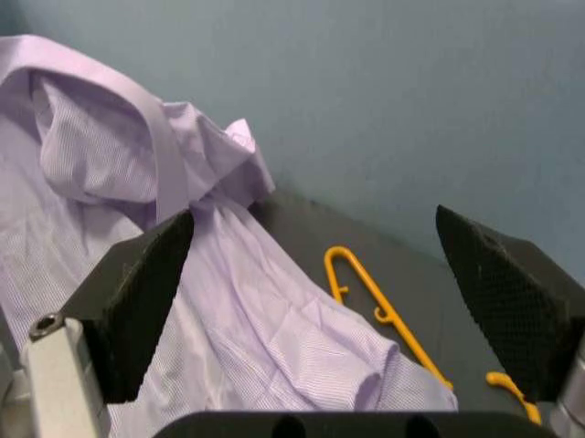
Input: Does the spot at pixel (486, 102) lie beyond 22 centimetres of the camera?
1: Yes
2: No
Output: 1: Yes
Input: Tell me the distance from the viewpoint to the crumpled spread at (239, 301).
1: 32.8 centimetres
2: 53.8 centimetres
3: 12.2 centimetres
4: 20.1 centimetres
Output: 1: 32.8 centimetres
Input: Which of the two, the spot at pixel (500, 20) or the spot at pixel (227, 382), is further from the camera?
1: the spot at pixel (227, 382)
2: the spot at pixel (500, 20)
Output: 2: the spot at pixel (500, 20)
